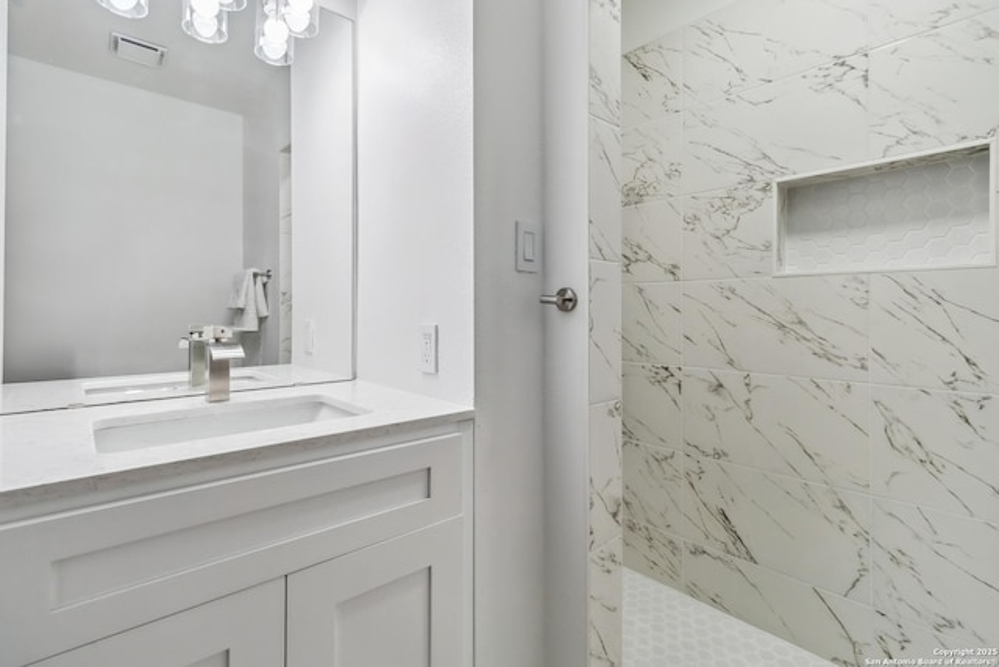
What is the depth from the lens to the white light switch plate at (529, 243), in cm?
114.7
